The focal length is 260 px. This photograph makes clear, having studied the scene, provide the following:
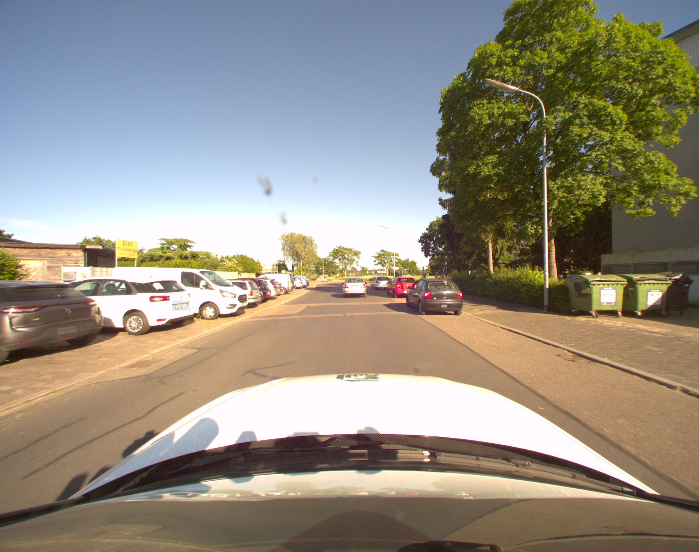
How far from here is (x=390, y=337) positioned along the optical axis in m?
6.61

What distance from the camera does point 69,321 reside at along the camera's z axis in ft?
17.8

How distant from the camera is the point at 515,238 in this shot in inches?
573

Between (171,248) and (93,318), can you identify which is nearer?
(93,318)

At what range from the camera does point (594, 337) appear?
6.42 meters

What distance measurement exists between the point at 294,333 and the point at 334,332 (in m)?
1.14

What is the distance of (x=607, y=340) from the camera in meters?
6.05

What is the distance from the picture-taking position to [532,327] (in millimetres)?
7837

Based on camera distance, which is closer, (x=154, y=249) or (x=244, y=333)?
(x=244, y=333)

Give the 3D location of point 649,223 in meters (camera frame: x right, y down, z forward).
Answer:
(20.06, -3.44, 17.76)

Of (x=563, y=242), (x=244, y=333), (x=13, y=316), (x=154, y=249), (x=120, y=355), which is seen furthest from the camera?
(x=563, y=242)

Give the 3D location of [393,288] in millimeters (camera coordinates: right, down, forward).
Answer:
(2720, 961, 18341)

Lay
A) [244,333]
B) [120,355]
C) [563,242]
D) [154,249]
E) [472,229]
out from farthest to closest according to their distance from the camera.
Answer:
1. [563,242]
2. [154,249]
3. [472,229]
4. [244,333]
5. [120,355]

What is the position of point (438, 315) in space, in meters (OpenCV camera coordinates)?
(3.31, 1.59, 10.24)

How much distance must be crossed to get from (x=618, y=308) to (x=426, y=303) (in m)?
6.09

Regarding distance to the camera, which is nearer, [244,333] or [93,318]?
[93,318]

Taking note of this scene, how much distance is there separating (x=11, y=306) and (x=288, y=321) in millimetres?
6260

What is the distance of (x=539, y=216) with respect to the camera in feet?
45.8

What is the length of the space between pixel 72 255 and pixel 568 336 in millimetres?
19425

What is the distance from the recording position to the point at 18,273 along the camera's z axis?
30.3 ft

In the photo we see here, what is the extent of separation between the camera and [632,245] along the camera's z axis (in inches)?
729

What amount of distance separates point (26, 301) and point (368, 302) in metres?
12.9

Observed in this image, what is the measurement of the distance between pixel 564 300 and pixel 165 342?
13.0 m
